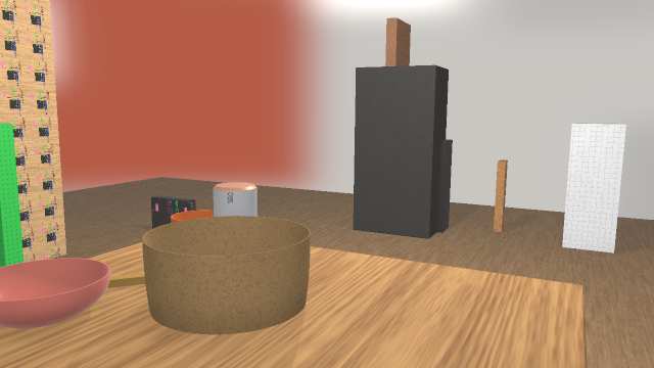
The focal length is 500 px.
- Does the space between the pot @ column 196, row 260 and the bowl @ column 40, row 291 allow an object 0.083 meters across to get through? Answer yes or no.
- No.
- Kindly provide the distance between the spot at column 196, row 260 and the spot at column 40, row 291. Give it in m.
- 0.259 meters.
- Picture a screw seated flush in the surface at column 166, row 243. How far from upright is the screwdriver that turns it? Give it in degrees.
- 89°.
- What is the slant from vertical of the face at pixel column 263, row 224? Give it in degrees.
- 0°.
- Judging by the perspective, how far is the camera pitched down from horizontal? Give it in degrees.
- 8°.
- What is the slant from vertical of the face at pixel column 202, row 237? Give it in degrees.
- 1°.
